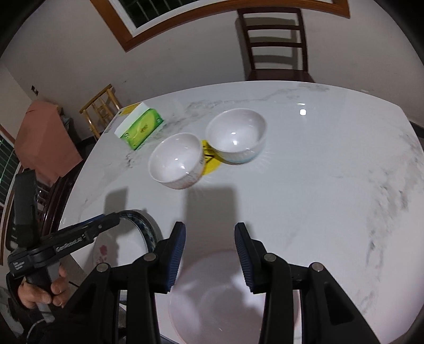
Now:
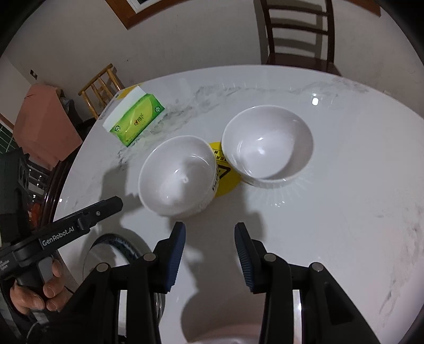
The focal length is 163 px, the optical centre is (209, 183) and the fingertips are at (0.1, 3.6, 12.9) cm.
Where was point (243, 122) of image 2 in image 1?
[220, 121]
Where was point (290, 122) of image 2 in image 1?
[253, 118]
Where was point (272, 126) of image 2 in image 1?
[242, 123]
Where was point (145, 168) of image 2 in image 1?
[153, 157]
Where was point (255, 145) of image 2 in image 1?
[230, 138]
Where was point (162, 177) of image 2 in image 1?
[165, 165]
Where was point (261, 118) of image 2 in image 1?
[233, 118]
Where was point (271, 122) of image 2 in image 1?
[241, 121]
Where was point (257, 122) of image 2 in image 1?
[230, 121]
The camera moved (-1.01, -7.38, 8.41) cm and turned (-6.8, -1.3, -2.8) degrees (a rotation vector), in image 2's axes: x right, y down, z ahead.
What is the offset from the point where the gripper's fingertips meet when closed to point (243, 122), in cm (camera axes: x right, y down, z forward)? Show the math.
In image 1: (220, 121)
Lens distortion: small
Without the rotation = (220, 121) rotated by (6.8, 1.3, 2.8) degrees = (228, 98)
Disparity in y = 98 − 122 = -24 px
Pixels from centre = 98 − 183 = -85 px
Depth = (focal length × move down − pixels from centre × move ahead) / disparity = (163 × (-7.38) − (-85) × 8.41) / (-24) = (-1202.94 − (-714.85)) / (-24) = -488.09 / (-24) = 20.3 cm
Right of the camera ≈ 4.5 cm
Down from the camera ≈ -8.1 cm
Offset = (right, down, depth) − fingertips = (4.5, -8.1, 20.3) − (0.1, 3.6, 12.9) = (4.4, -11.7, 7.4) cm
Between the fingers? no
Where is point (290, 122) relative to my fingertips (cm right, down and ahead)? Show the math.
In image 1: (253, 118)
Lens distortion: too large to triangulate
Depth ≈ 18.9 cm
Right of the camera ≈ 10.9 cm
Down from the camera ≈ -8.2 cm
Offset = (right, down, depth) − fingertips = (10.9, -8.2, 18.9) − (0.1, 3.6, 12.9) = (10.8, -11.8, 6.0) cm
Between the fingers? no
